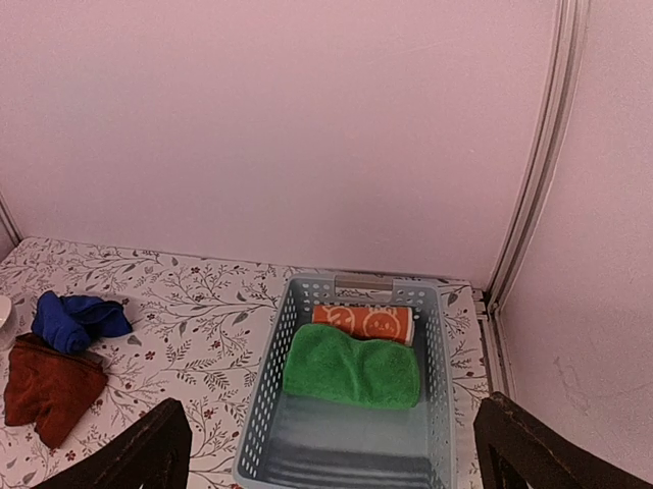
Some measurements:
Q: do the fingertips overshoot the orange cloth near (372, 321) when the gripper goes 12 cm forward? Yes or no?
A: No
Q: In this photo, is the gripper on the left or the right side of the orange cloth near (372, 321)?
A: Left
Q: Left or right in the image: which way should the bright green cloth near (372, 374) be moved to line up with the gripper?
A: Left
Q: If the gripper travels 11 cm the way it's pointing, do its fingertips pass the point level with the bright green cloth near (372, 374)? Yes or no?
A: No
